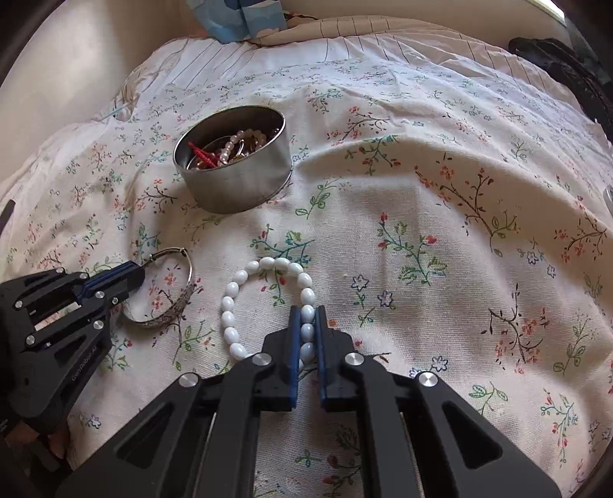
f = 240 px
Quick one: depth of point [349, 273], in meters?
Its depth is about 0.130 m.
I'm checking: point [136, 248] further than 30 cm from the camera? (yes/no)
No.
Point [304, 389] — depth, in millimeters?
I'd estimate 92 mm.
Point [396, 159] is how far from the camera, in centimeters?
Point [396, 159] sits about 15.0 cm away.
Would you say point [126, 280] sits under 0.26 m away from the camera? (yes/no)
Yes.
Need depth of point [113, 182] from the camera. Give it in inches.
I'd say 9.7 in.
